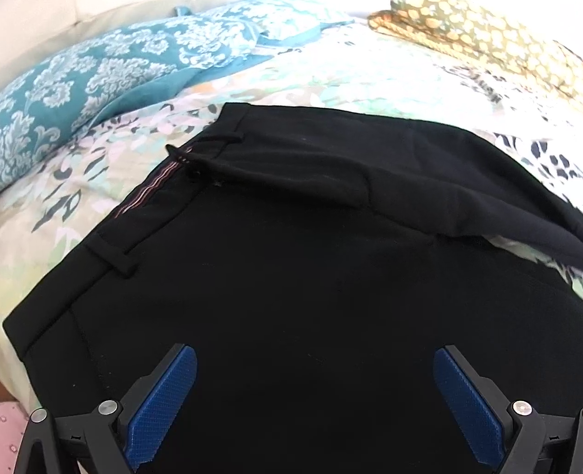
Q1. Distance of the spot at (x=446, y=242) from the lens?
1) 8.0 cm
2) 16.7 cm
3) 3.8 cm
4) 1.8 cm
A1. 2) 16.7 cm

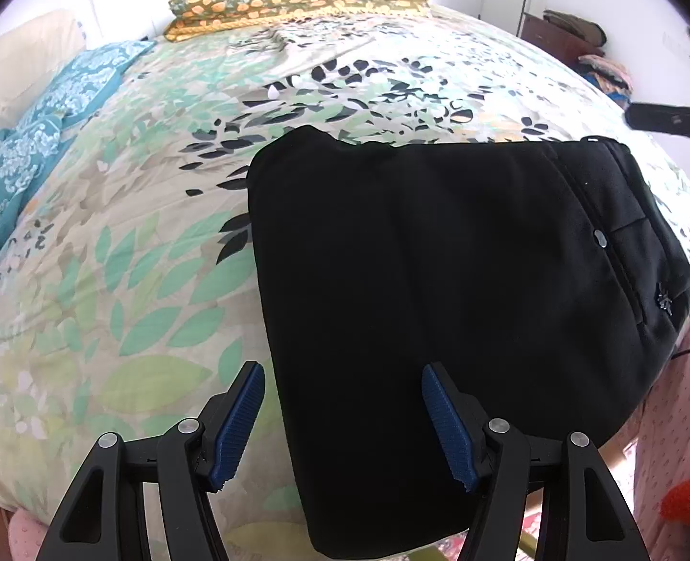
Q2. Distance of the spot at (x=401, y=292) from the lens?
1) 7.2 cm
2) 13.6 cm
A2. 2) 13.6 cm

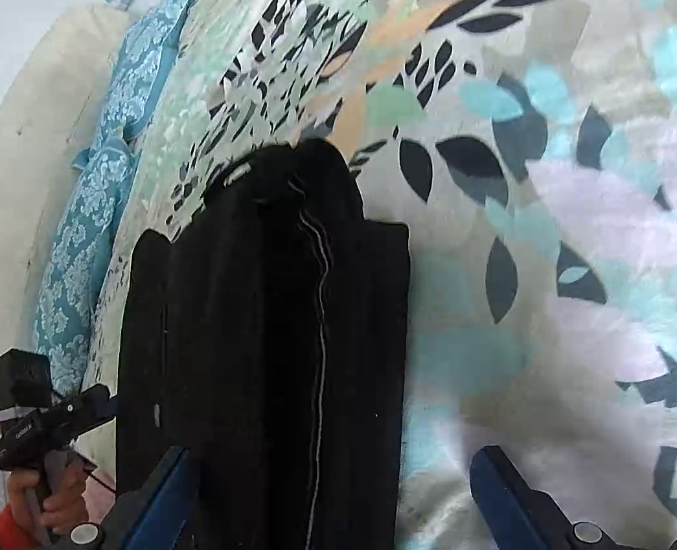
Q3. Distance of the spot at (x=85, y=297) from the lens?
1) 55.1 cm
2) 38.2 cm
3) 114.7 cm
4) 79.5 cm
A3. 4) 79.5 cm

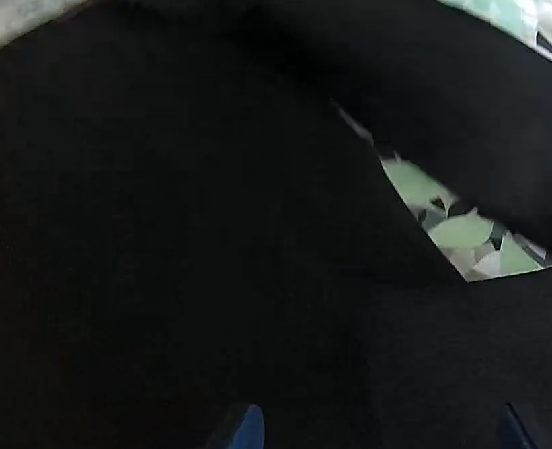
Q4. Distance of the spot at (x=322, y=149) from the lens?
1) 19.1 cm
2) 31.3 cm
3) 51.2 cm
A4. 1) 19.1 cm

